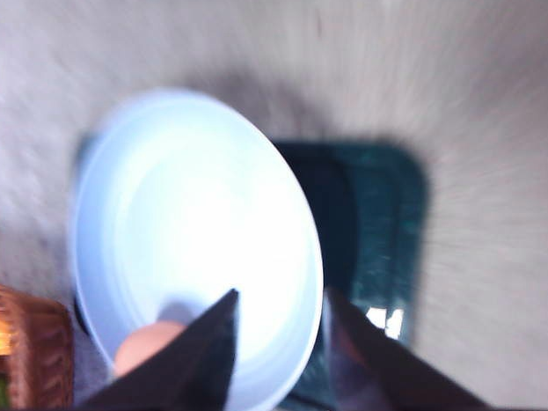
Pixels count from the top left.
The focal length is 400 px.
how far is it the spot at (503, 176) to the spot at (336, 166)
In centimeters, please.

roughly 7.7 centimeters

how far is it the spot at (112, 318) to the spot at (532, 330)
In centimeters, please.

roughly 25.8 centimeters

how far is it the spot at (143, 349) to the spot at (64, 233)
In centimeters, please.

roughly 14.9 centimeters

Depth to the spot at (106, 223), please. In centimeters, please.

Approximately 28.5 centimeters.

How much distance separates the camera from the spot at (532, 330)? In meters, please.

About 0.176 meters from the camera.

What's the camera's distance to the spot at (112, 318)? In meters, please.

Somewhere near 0.288 meters.

